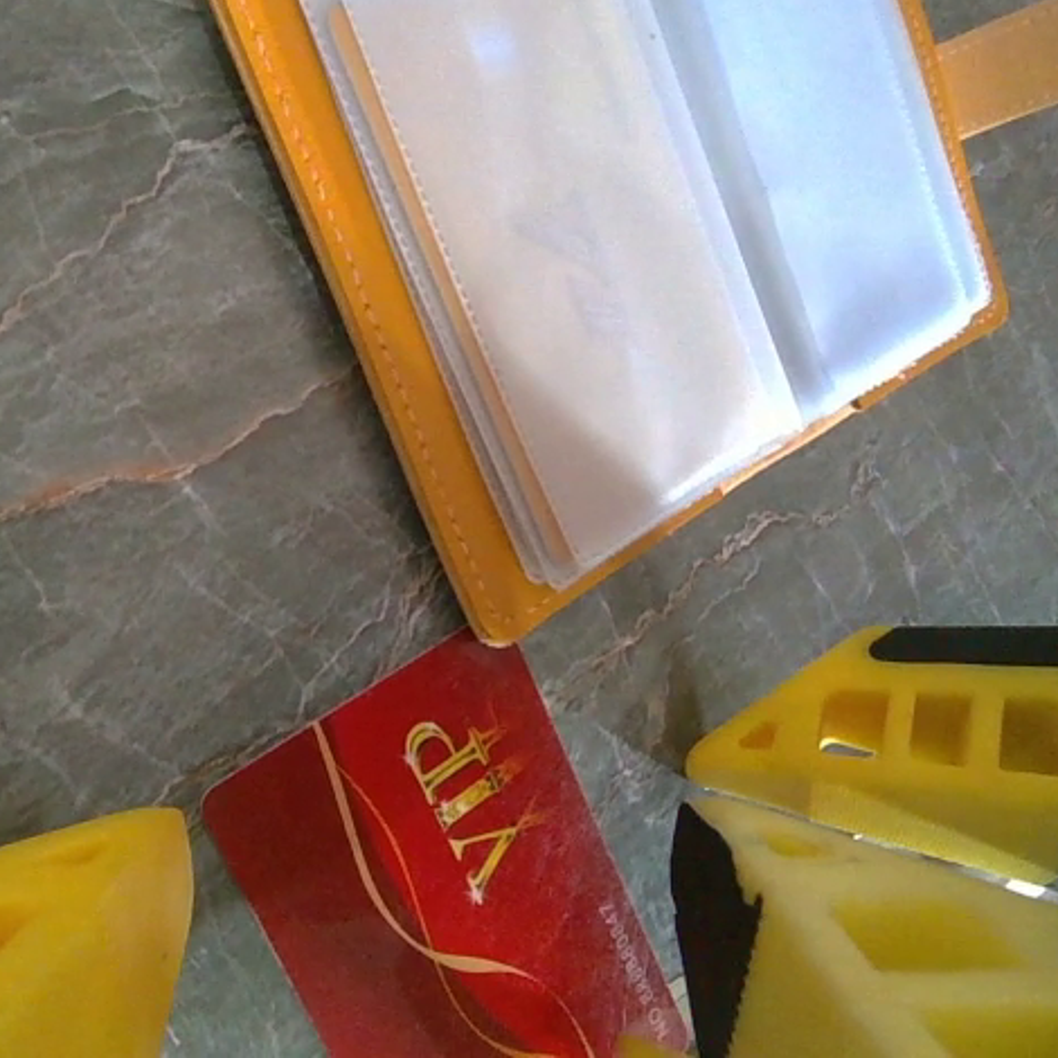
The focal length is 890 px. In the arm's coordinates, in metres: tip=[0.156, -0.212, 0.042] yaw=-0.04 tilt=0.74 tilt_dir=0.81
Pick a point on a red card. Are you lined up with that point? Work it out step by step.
Red card: at (413, 845)
Going straight down, the gripper lands at: (306, 789)
Offset right in the image: about 0.016 m
Offset up in the image: about -0.009 m
Image right, in the arm's axes = (cos(yaw), sin(yaw)) = (cos(-0.04), sin(-0.04)) = (0.999, -0.040)
Image up, in the arm's axes = (-sin(yaw), cos(yaw)) = (0.040, 0.999)
Move = offset right * image right + offset up * image up = 0.016 * (0.999, -0.040) + (-0.009) * (0.040, 0.999) = (0.016, -0.010) m
Target = tip + move = (0.156, -0.212) + (0.016, -0.010) = (0.172, -0.222) m
Length of the move = sqrt(0.016^2 + (-0.010)^2) = 0.019 m
Lined up (within 0.02 m)? 0.019 < 0.02, so yes
